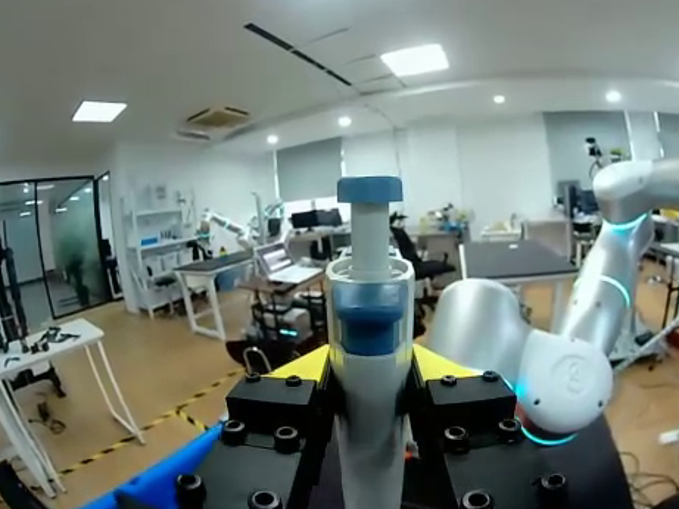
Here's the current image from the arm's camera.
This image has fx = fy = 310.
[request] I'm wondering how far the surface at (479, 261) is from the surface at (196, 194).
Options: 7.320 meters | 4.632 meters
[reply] 4.632 meters
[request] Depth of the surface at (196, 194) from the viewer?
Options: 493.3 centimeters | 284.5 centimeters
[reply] 493.3 centimeters
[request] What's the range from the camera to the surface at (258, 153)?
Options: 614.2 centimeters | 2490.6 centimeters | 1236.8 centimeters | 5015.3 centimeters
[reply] 614.2 centimeters
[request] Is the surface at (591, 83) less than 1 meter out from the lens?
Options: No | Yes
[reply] No
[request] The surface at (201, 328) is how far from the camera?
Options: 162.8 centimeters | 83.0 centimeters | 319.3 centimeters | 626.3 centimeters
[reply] 319.3 centimeters
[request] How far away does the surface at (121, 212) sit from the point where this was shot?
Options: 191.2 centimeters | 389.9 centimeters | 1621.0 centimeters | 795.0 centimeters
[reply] 389.9 centimeters
